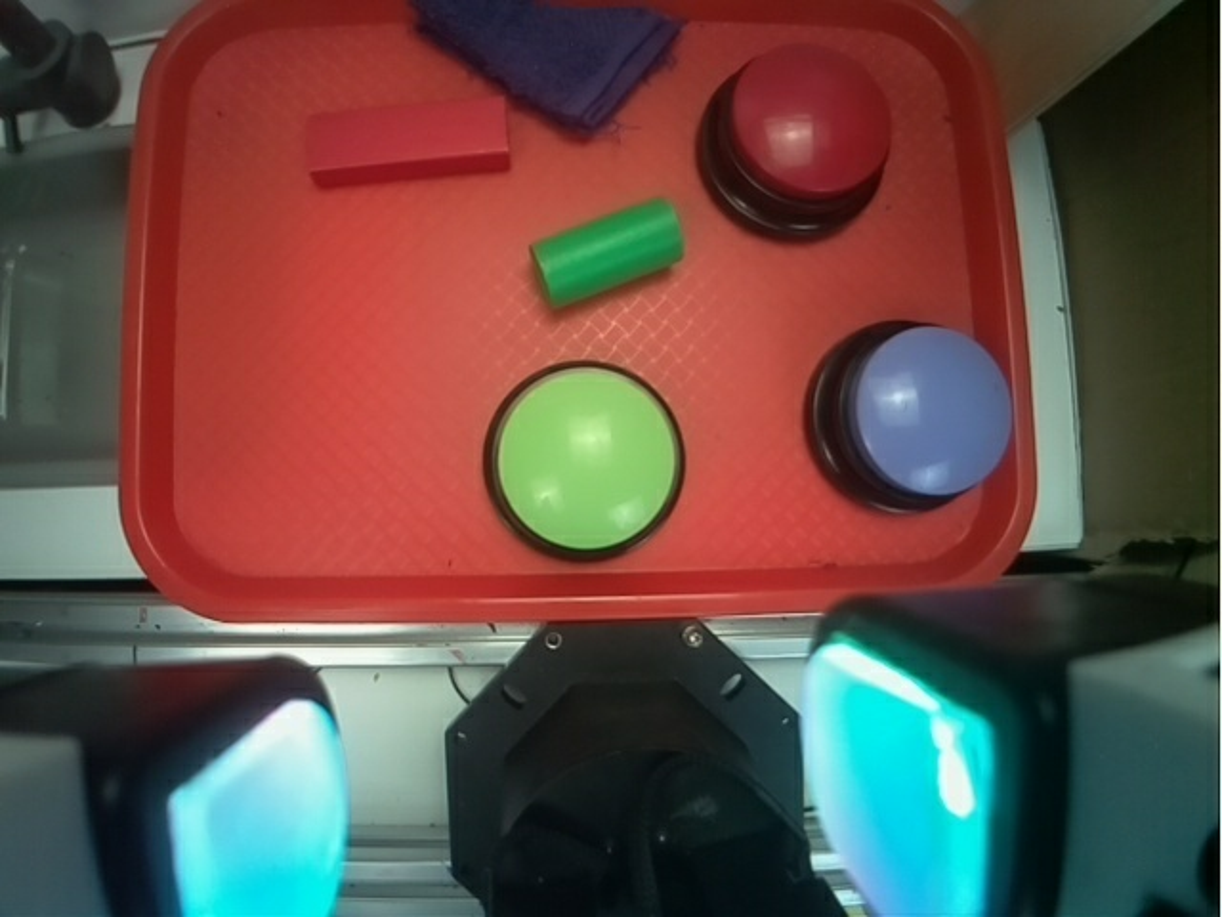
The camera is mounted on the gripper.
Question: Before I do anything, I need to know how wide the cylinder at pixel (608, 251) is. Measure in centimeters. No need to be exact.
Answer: I'd say 3 cm.

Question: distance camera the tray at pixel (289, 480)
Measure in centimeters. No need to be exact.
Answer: It's roughly 28 cm from the lens.

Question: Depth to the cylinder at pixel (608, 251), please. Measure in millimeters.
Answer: Depth: 262 mm.

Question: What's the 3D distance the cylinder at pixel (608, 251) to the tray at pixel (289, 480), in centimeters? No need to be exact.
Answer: It comes to 17 cm.

